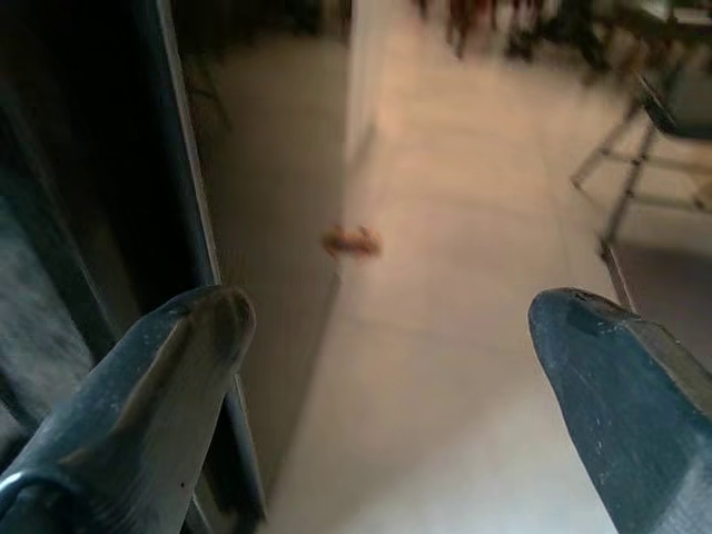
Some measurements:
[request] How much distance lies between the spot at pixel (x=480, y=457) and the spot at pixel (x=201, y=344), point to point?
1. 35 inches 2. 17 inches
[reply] 1
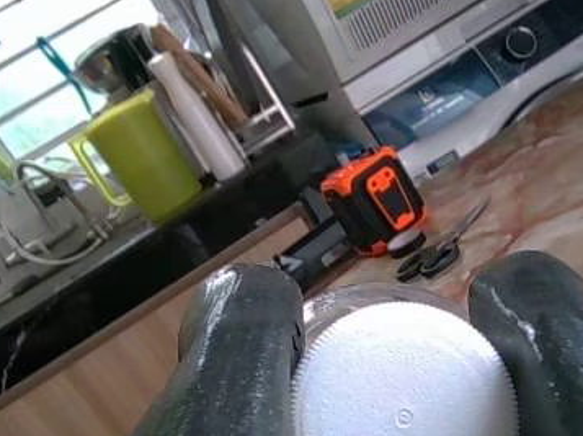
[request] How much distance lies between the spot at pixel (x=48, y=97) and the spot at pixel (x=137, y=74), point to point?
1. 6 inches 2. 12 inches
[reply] 2
